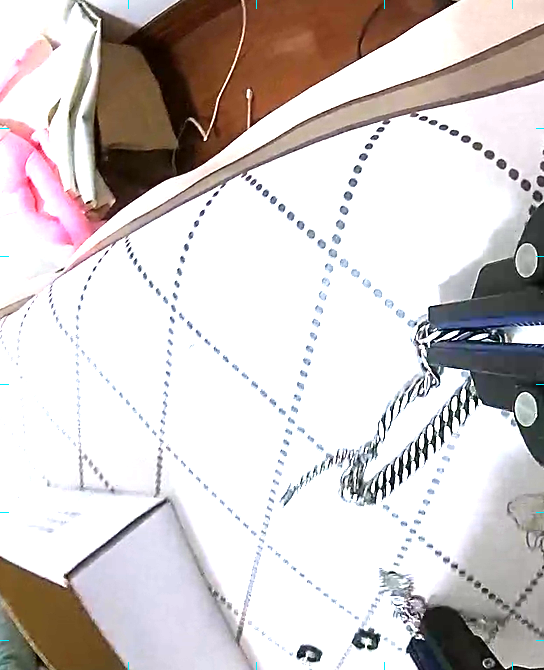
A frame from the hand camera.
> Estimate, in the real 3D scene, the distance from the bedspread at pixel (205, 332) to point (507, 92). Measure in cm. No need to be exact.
About 14cm apart.
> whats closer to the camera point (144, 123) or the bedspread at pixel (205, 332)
The bedspread at pixel (205, 332) sits closer.
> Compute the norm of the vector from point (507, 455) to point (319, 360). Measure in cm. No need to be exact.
That's roughly 7cm.
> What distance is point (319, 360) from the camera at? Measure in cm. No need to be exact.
Looks like 15cm.
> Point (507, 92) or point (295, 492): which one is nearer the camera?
point (507, 92)
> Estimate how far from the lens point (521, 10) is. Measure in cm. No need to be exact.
11cm or so.
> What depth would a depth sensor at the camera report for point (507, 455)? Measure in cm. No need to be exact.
Depth: 13cm.
